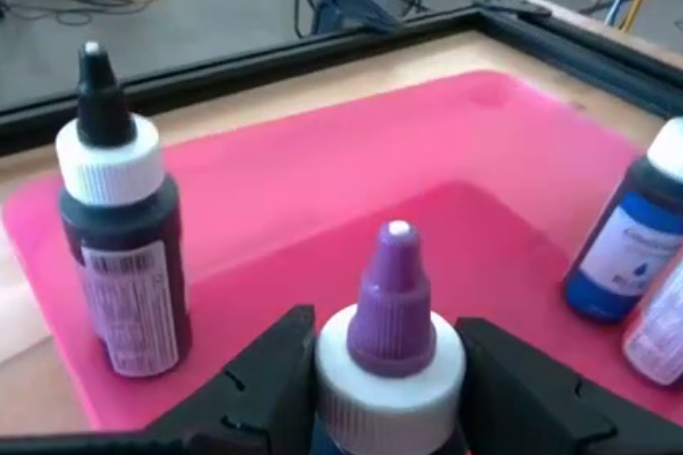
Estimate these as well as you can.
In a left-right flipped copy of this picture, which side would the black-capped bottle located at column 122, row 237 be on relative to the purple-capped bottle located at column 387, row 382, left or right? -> right
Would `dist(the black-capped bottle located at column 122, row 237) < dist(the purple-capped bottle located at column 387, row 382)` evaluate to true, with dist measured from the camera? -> no
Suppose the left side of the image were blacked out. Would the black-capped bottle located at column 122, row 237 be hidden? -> yes
